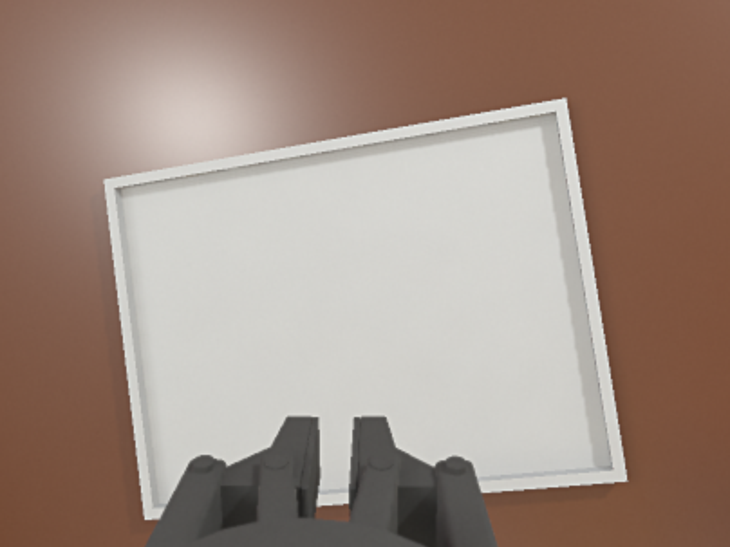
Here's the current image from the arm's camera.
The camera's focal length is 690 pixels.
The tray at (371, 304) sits 0.400 metres from the camera.
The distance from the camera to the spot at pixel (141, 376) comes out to 0.427 metres.
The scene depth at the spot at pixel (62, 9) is 0.434 metres.
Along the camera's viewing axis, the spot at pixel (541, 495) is 0.390 metres out.
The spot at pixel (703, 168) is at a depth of 0.367 metres.
